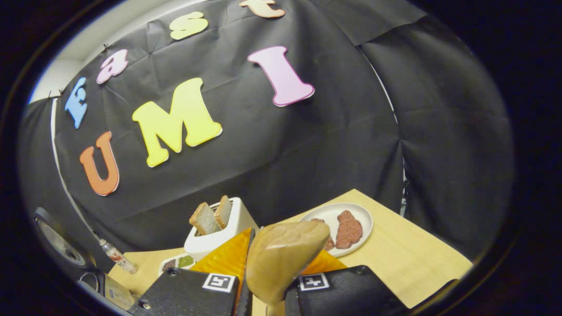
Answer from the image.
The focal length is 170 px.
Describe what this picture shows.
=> A gripper holds a tan, rounded object over a light wooden table with a white toaster holding bread and a plate of brown food, in front of a black backdrop with colourful letters.
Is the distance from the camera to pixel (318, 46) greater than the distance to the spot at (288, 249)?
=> Yes
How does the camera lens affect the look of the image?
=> It gives a wide fisheye view with curved distortion and dark, rounded edges.
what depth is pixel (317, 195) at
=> 647 mm
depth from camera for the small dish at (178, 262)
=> 368 mm
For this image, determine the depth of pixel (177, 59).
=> 517 mm
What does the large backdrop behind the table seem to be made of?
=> Black fabric
